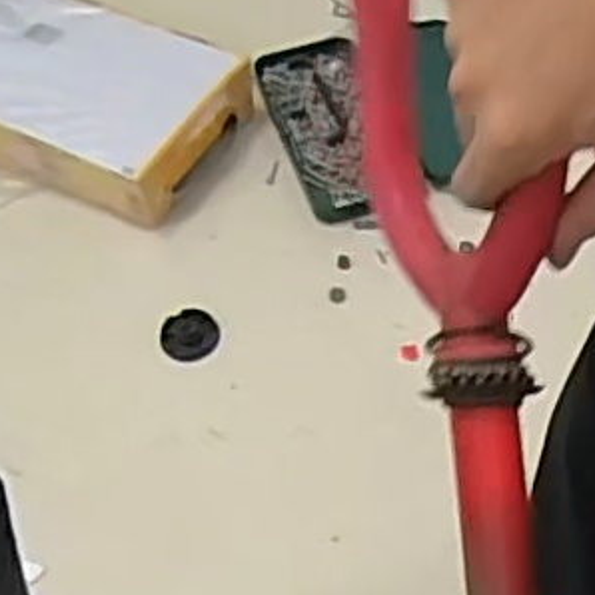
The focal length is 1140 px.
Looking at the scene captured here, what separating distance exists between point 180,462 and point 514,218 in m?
0.639

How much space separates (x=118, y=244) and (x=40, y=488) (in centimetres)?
26.9

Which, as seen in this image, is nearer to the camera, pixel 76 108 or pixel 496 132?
pixel 496 132

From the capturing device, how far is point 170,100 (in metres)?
1.183

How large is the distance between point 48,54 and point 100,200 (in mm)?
171

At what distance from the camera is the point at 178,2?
1.432m

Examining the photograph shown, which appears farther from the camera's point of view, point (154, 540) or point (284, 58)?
point (284, 58)

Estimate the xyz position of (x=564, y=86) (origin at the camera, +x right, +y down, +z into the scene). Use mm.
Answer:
(87, -69, 368)

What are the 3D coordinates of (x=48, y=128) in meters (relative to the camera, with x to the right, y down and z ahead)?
(-0.249, -0.169, 1.144)

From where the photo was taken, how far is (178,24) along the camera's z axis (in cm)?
144.3

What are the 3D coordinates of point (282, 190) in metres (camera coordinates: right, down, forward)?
(-0.016, -0.111, 1.186)

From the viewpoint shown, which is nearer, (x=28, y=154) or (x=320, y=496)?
(x=320, y=496)

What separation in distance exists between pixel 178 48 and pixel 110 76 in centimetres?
7.7

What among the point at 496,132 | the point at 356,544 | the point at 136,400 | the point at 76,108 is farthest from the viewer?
the point at 76,108

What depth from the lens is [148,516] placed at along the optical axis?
988mm

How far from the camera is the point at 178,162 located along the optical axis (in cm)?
114.4

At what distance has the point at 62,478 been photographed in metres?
1.016

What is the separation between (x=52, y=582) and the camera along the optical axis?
3.120ft

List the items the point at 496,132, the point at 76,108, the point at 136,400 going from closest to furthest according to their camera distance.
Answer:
the point at 496,132, the point at 136,400, the point at 76,108

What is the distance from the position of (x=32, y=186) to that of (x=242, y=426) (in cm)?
37.0

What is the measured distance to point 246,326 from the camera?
1.085 meters

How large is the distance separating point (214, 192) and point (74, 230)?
0.147 m

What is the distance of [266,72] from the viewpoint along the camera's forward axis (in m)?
1.269
